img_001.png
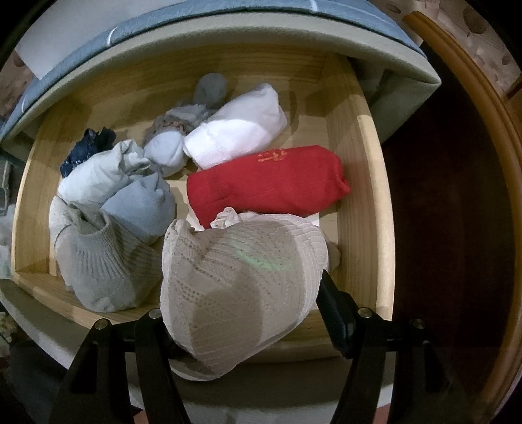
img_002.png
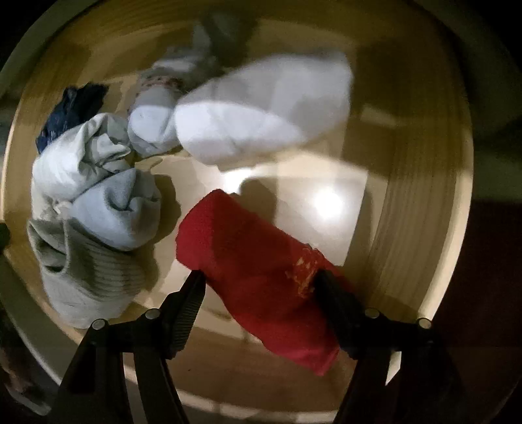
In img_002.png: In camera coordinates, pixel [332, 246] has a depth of 14 centimetres.
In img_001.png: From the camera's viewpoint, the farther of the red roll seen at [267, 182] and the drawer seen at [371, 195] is the red roll.
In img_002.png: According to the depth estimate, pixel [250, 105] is 9 centimetres from the camera.
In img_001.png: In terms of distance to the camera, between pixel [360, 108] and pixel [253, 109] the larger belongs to pixel [253, 109].
